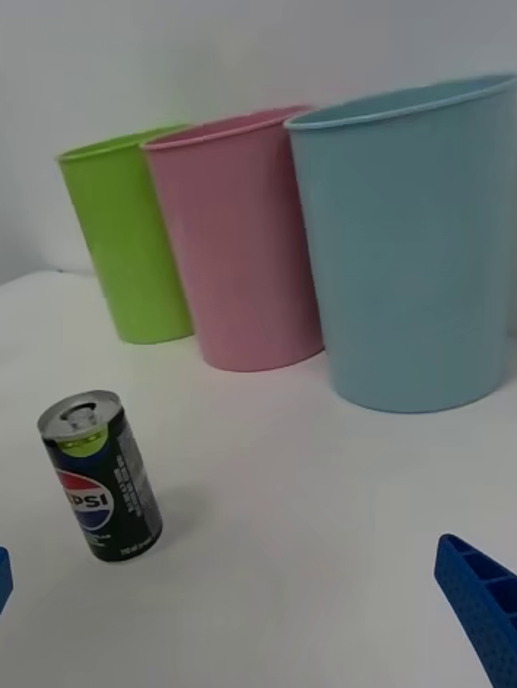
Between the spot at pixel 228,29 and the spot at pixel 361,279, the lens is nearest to the spot at pixel 361,279.
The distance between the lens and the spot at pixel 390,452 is 0.421 m.
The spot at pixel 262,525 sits 0.372 m from the camera.
